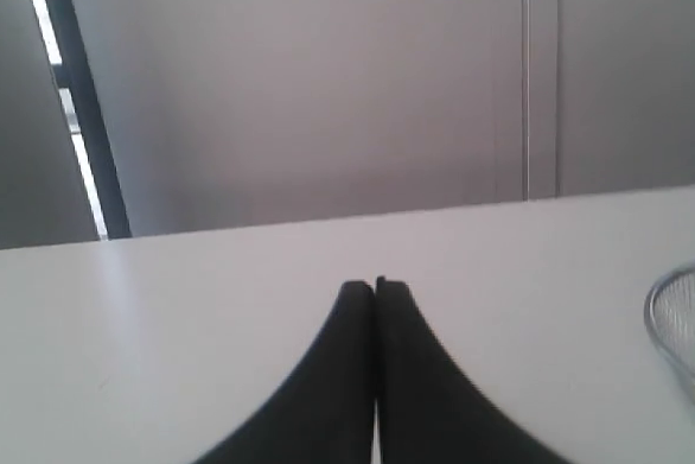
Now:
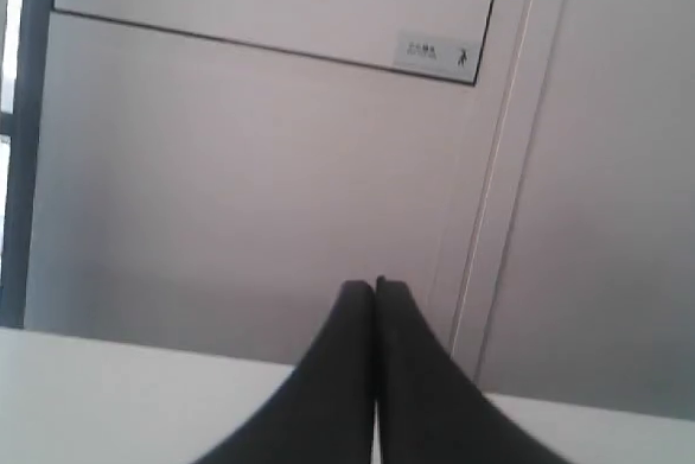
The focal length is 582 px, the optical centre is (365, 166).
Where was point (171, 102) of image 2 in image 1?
[196, 8]
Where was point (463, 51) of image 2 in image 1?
out of view
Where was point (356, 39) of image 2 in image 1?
out of view
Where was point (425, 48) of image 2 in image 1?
out of view
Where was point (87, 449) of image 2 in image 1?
[211, 297]
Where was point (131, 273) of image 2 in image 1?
[211, 180]
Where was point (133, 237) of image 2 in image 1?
[203, 147]
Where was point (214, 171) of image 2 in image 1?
[255, 64]
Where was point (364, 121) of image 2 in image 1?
out of view
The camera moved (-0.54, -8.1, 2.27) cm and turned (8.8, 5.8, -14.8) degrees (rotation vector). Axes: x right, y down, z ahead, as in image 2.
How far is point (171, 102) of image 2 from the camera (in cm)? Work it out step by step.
In image 1: (196, 8)
Lens distortion: small
Without the rotation = (196, 8) rotated by (-8.8, -5.8, 14.8) degrees = (173, 52)
Disparity in y = 52 − 102 = -50 px
Pixels from centre = 52 − 166 = -114 px
Depth = (focal length × move down − pixels from centre × move ahead) / disparity = (582 × (-8.1) − (-114) × 2.27) / (-50) = (-4714.2 − (-258.78)) / (-50) = -4455.42 / (-50) = 89.1 cm
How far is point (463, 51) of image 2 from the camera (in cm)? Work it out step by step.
In image 1: out of view, so can't triangulate
Estimated depth ≈ 87.2 cm
